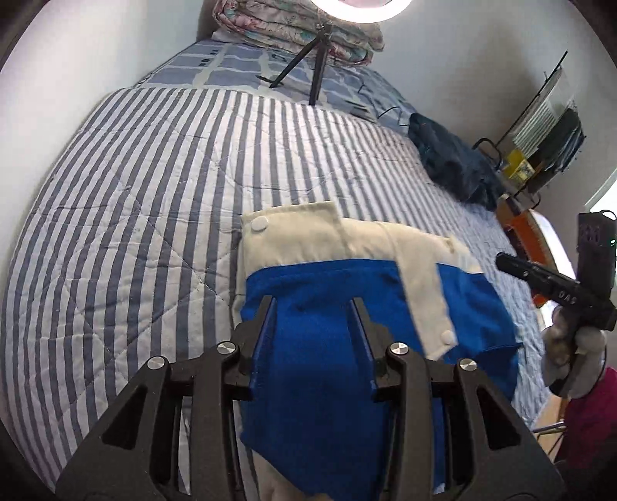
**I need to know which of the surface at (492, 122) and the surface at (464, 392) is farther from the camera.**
the surface at (492, 122)

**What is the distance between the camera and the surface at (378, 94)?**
80.7 cm

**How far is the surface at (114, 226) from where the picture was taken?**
17.2 cm

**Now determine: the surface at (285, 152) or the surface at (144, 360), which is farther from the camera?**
the surface at (285, 152)

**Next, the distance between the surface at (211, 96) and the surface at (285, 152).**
20.9 cm

